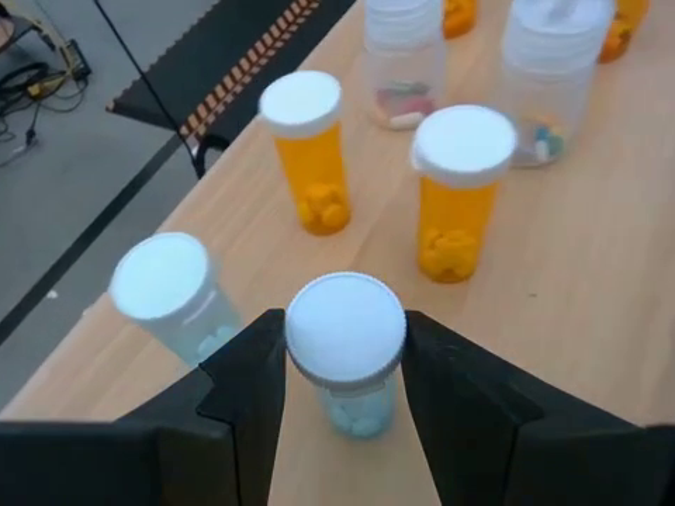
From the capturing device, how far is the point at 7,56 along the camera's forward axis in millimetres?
2238

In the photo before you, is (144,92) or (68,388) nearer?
(68,388)

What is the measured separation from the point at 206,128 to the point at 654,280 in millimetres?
1764

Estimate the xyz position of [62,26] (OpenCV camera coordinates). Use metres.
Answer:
(-1.523, -1.259, 2.394)

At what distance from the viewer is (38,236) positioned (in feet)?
5.069

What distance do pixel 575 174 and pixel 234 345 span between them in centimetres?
16.3

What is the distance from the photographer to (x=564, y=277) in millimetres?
165

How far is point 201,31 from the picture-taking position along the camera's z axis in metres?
2.144

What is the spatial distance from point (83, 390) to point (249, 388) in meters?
0.127

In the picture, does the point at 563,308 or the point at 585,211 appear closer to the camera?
the point at 563,308

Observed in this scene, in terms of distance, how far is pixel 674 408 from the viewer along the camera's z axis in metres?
0.141

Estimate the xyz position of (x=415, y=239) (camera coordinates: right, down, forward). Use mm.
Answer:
(30, -5, 181)

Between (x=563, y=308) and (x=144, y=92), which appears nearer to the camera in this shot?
(x=563, y=308)

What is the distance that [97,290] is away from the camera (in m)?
1.381

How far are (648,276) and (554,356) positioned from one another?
4.6 centimetres

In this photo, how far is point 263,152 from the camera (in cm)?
21.9

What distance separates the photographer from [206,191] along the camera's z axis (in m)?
0.210
